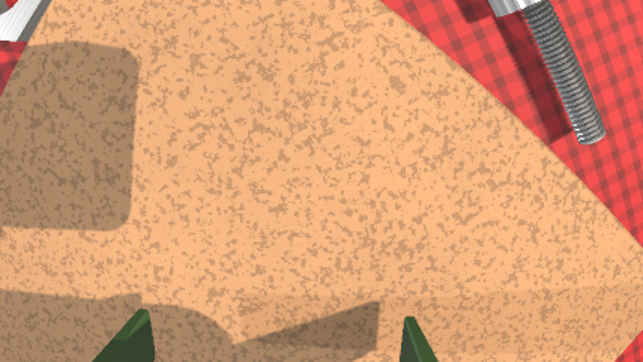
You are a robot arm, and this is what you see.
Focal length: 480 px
(1) what is distance of the box at pixel <269, 212> to the camera
Roughly is fine.
Solution: I'd say 12 cm.
(2) What distance is there between the bolt at pixel <550, 39> and the box at pixel <269, 212>? Roughly is fine.
Solution: Close to 9 cm.
(3) distance camera the bolt at pixel <550, 39>
Roughly is fine.
Solution: The camera is 12 cm from the bolt at pixel <550, 39>.
(4) what is distance of point <129, 8> to the camera
Roughly is fine.
Solution: Roughly 11 cm from the viewpoint.
(5) Distance between point <194, 59> and point <41, 205> please
Roughly is fine.
Solution: They're about 6 cm apart.
